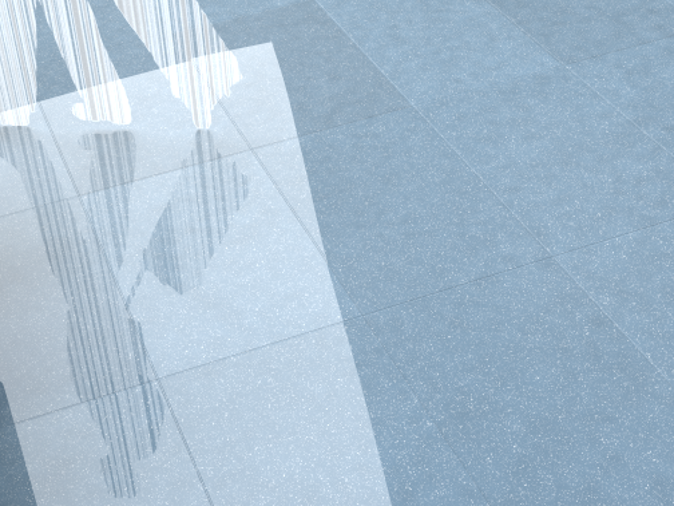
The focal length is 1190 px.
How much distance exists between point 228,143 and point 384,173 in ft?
1.50

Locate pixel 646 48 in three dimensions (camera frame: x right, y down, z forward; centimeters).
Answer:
(92, -61, 360)

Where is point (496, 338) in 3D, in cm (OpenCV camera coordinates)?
(35, 19, 267)

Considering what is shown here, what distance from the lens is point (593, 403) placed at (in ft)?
8.25

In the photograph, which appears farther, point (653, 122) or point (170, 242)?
point (653, 122)

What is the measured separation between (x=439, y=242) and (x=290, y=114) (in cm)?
70

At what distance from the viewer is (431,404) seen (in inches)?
99.2

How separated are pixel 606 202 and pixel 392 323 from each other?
0.70m

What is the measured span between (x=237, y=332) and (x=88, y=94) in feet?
3.25

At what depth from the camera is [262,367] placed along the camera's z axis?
2.61m

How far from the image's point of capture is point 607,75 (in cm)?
350

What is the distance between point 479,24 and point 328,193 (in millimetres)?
986

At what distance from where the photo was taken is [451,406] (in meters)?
2.52

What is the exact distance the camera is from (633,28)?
146 inches

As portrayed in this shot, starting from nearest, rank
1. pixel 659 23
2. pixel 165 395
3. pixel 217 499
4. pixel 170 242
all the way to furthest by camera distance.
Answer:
pixel 217 499, pixel 165 395, pixel 170 242, pixel 659 23

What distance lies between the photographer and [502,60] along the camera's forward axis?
358cm

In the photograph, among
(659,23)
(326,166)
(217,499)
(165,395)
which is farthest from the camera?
(659,23)

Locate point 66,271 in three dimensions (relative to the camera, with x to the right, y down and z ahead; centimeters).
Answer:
(-67, 5, 288)

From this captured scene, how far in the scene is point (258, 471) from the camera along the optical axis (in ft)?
7.83

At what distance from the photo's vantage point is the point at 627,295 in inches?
109

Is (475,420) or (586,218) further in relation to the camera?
(586,218)

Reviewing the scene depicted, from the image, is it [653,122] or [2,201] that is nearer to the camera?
[2,201]

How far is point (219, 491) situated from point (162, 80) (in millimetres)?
1588
